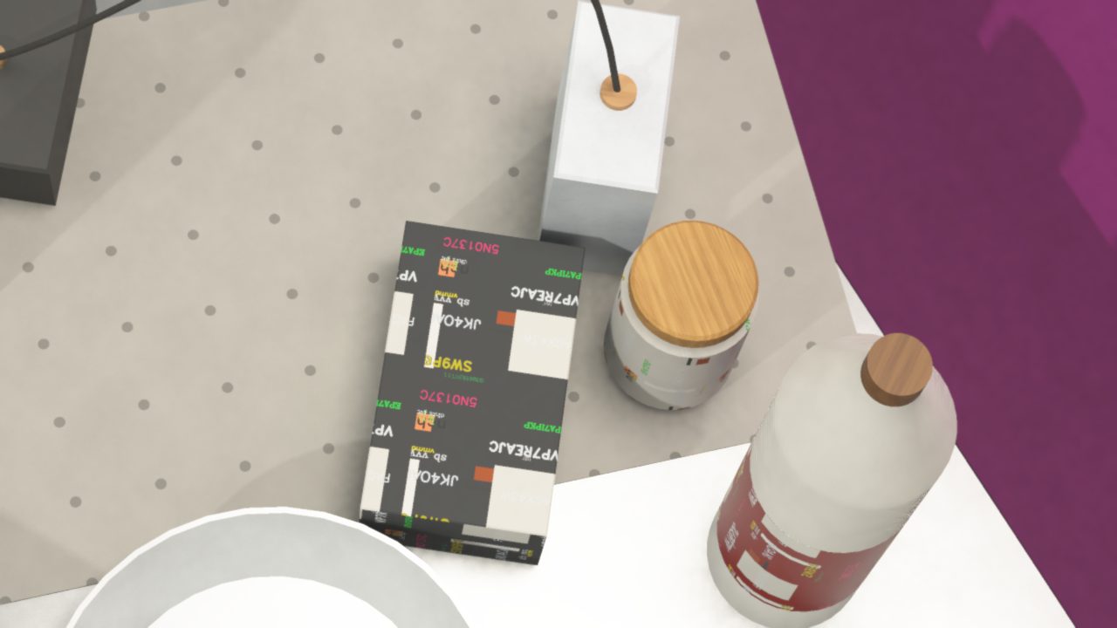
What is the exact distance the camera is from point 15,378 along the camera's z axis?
1.55 meters

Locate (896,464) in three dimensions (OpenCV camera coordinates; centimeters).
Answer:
(15.7, 7.0, 130.9)

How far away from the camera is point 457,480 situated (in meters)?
1.49

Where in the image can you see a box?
(472, 392)

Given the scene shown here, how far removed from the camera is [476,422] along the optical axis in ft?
4.93

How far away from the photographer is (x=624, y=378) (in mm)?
1560

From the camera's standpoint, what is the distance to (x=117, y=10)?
1458 mm

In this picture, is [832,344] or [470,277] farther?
[470,277]

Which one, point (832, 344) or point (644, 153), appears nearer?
point (832, 344)

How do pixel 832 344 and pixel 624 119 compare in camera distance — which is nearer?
pixel 832 344

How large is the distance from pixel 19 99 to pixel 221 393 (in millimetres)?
198

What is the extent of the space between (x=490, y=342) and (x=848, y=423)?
0.930ft

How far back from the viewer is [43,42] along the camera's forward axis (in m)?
1.51

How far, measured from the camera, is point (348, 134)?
162.1 cm

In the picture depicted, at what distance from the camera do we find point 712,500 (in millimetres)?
1565

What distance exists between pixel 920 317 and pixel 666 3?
0.49 m

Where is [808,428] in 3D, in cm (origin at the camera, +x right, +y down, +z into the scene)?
(11.7, 5.4, 131.6)

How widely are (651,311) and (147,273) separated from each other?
29.8cm
